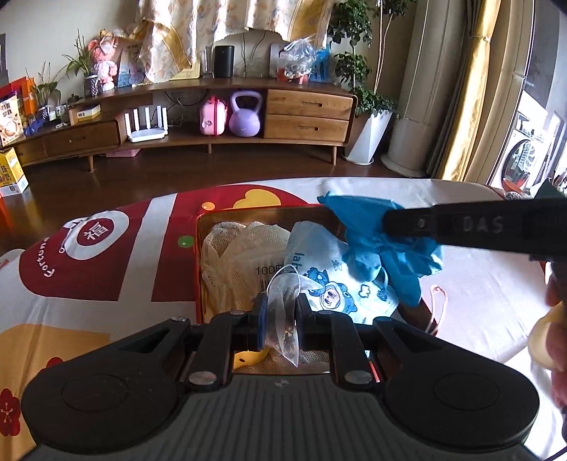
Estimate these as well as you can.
* **wooden TV cabinet (x, y):** 305,114
* **Euclidean the point at 321,16–the point at 367,139:** 83.9cm
* **the red box at 197,270 vs the point at 469,224 nearer:** the point at 469,224
